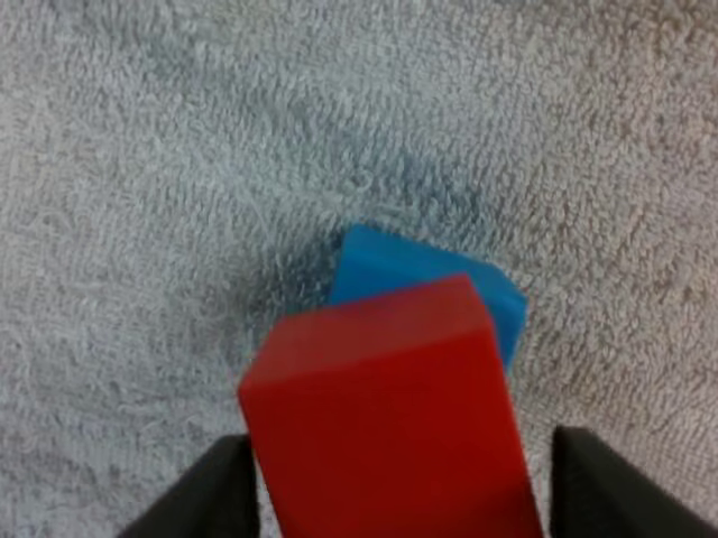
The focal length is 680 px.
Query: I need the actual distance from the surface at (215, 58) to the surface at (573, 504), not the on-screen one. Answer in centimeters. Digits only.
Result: 12.3
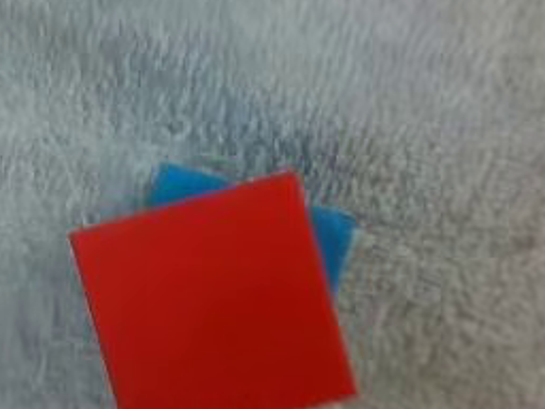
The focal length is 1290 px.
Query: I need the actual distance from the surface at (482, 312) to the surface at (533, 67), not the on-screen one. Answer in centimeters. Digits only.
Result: 5.6
